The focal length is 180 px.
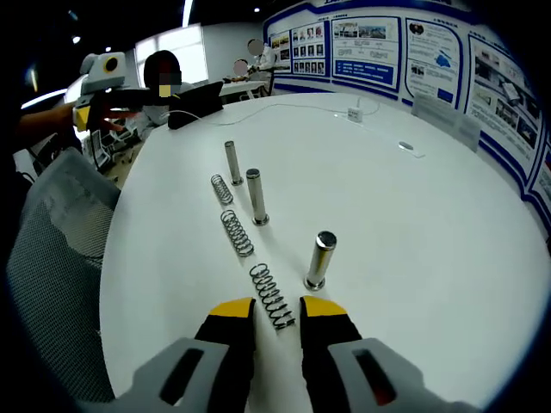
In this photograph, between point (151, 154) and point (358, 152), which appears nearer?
point (358, 152)

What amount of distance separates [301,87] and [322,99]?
2.98 metres

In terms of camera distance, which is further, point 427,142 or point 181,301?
point 427,142

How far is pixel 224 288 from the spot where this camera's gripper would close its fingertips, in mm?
48

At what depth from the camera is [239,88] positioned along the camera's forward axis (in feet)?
5.61

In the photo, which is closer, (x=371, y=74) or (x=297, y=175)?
(x=297, y=175)

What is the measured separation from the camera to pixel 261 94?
212.9 cm

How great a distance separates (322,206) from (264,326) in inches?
5.25

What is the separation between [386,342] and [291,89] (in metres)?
4.16

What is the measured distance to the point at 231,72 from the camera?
10.837 ft

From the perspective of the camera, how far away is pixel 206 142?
1.173ft

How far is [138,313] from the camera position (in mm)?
108

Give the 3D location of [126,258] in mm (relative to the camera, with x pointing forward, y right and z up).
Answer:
(151, -177, -52)

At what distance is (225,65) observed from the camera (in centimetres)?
313.5

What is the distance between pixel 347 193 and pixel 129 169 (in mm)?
3173

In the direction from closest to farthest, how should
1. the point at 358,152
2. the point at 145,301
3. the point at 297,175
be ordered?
the point at 145,301
the point at 297,175
the point at 358,152

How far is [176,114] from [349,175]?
1.865 ft

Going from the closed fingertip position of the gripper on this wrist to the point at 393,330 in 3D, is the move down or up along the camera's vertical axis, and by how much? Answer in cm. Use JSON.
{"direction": "down", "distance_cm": 2.7}

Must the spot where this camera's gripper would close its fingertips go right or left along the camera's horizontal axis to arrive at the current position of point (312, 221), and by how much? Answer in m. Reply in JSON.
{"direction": "right", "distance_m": 0.030}

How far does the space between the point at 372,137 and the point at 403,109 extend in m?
1.97

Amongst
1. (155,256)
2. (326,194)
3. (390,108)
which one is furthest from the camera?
(390,108)

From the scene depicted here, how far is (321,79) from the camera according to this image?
236.9 centimetres

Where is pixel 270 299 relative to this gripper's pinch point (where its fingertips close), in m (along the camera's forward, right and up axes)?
(0.001, -0.010, -0.004)

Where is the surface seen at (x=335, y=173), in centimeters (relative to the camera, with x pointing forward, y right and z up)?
(24.0, 7.9, 5.6)

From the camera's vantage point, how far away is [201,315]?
0.12 m

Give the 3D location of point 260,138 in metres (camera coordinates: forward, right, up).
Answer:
(0.339, -0.036, 0.148)

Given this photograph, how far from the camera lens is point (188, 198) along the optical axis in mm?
218
